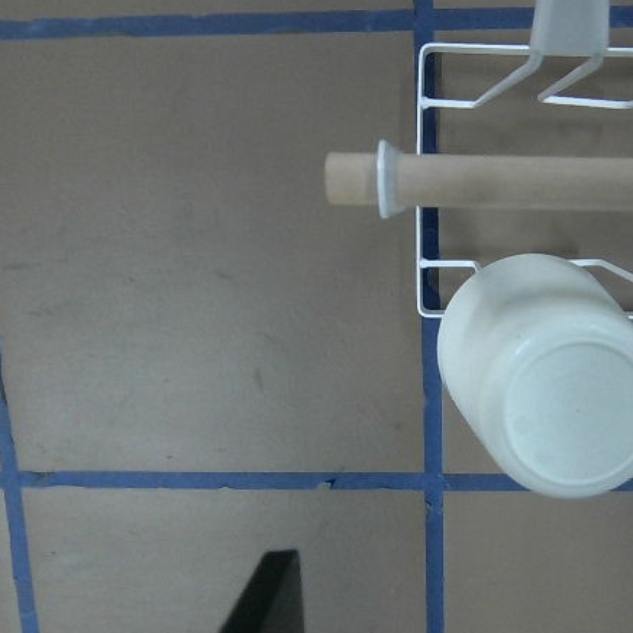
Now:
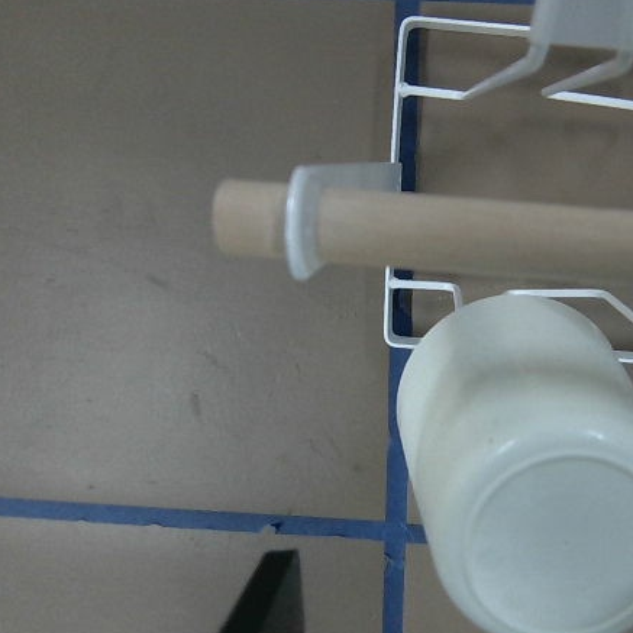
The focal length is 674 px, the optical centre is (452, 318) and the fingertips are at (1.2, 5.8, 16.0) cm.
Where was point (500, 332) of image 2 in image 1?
[518, 275]
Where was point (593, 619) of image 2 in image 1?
[601, 469]
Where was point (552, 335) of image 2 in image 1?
[559, 273]
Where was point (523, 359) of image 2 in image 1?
[538, 289]
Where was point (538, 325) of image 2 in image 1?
[547, 268]
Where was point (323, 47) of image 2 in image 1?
[356, 72]
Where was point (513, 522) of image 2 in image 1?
[538, 396]
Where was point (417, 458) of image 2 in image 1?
[460, 369]
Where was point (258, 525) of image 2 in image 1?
[315, 482]
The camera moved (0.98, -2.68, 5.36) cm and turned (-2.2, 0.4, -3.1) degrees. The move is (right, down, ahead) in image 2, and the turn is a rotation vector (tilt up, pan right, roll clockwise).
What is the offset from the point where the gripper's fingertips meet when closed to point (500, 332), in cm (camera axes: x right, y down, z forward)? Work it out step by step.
Match in image 1: (518, 275)
Lens distortion: small
Corrected for the turn = (518, 275) rotated by (2.2, -0.4, 3.1) degrees = (516, 253)
Disparity in y = 253 - 332 = -79 px
Pixels from centre = 253 - 318 = -65 px
Depth = (focal length * move down - pixels from centre * move ahead) / disparity = (674 * (-2.68) - (-65) * 5.36) / (-79) = (-1806.32 - (-348.4)) / (-79) = -1457.92 / (-79) = 18.5 cm
Right of the camera = (x - centre x) * depth / focal length = (500 - 452) * 18.5 / 674 = 1.3 cm
Down from the camera = (y - centre y) * depth / focal length = (332 - 318) * 18.5 / 674 = 0.4 cm
Offset = (right, down, depth) - fingertips = (1.3, 0.4, 18.5) - (1.2, 5.8, 16.0) = (0.1, -5.4, 2.5) cm
Would closing now pinch that exact spot? no
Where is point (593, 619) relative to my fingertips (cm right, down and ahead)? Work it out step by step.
Match in image 1: (601, 469)
Lens distortion: small
Corrected for the turn = (601, 469) rotated by (2.2, -0.4, 3.1) degrees = (587, 449)
Disparity in y = 449 - 619 = -170 px
Pixels from centre = 449 - 318 = 131 px
Depth = (focal length * move down - pixels from centre * move ahead) / disparity = (674 * (-2.68) - 131 * 5.36) / (-170) = (-1806.32 - 702.16) / (-170) = -2508.48 / (-170) = 14.8 cm
Right of the camera = (x - centre x) * depth / focal length = (593 - 452) * 14.8 / 674 = 3.1 cm
Down from the camera = (y - centre y) * depth / focal length = (619 - 318) * 14.8 / 674 = 6.6 cm
Offset = (right, down, depth) - fingertips = (3.1, 6.6, 14.8) - (1.2, 5.8, 16.0) = (1.9, 0.8, -1.2) cm
Would closing now pinch that exact spot? yes
